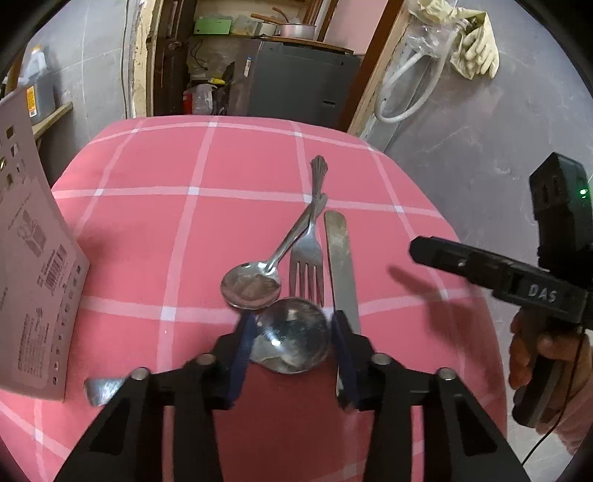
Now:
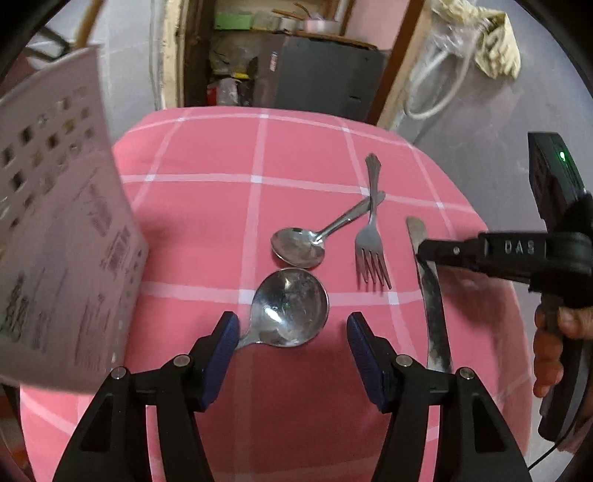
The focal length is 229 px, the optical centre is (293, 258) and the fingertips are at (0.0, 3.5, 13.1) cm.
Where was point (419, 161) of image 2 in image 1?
[379, 163]
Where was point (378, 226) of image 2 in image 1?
[317, 235]
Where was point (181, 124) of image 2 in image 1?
[134, 136]
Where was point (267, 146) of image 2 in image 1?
[210, 155]
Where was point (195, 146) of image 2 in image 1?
[142, 158]
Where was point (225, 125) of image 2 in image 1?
[174, 135]
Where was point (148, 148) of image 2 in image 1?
[100, 162]
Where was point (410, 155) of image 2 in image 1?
[369, 158]
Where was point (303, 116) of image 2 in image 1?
[255, 122]
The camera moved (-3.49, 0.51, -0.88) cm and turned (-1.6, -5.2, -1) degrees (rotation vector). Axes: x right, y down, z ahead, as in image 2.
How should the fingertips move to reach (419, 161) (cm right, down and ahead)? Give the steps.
Same point in image 1: (379, 163)
Lens distortion: too large to triangulate
Estimated depth ≈ 25.3 cm
Right of the camera ≈ 16.9 cm
Down from the camera ≈ -13.1 cm
Offset = (right, down, depth) - fingertips = (16.9, -13.1, 25.3) - (0.0, 3.5, 13.1) = (16.9, -16.6, 12.2) cm
Between the fingers? no
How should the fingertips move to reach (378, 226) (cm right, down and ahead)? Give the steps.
Same point in image 1: (317, 235)
Lens distortion: too large to triangulate
Estimated depth ≈ 18.4 cm
Right of the camera ≈ 7.2 cm
Down from the camera ≈ -2.7 cm
Offset = (right, down, depth) - fingertips = (7.2, -2.7, 18.4) - (0.0, 3.5, 13.1) = (7.2, -6.2, 5.3) cm
Between the fingers? no
